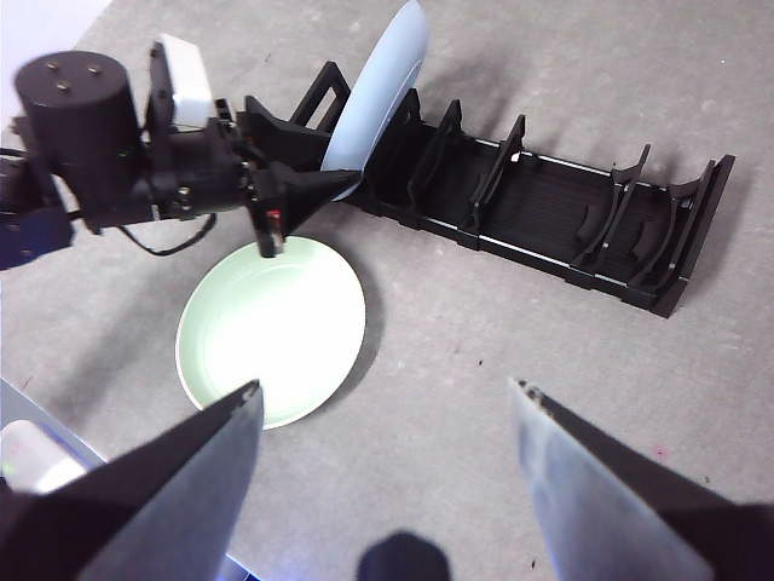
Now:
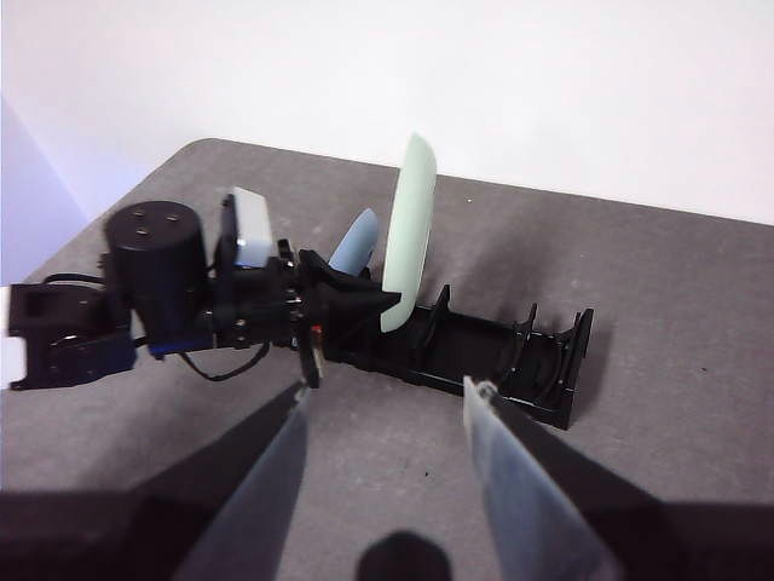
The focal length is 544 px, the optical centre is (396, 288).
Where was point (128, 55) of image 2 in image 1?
out of view
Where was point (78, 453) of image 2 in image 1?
[99, 312]
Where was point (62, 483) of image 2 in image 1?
[87, 345]
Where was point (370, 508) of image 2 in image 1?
[412, 398]
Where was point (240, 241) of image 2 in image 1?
[174, 97]
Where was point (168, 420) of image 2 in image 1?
[189, 280]
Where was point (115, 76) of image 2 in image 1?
out of view
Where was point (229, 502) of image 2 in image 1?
on the gripper
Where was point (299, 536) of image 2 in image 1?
[333, 423]
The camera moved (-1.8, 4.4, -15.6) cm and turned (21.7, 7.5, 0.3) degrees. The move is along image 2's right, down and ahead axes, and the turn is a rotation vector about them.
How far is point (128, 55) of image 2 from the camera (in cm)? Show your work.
Match in image 1: out of view, so can't triangulate
Depth ≈ 107.8 cm
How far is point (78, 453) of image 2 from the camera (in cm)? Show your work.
Match in image 1: (99, 312)
Lens distortion: small
With the camera's turn undone = (99, 312) rotated by (-21.7, -7.5, -0.3) degrees = (-39, 548)
Shift in x = -39 - 78 = -117 px
Pixels from centre = -39 - 396 = -435 px
Depth = (focal length * move right - pixels from centre * move ahead) / shift = (544 * (-1.8) - (-435) * (-15.6)) / (-117) = (-979.2 - 6786) / (-117) = -7765.2 / (-117) = 66.4 cm
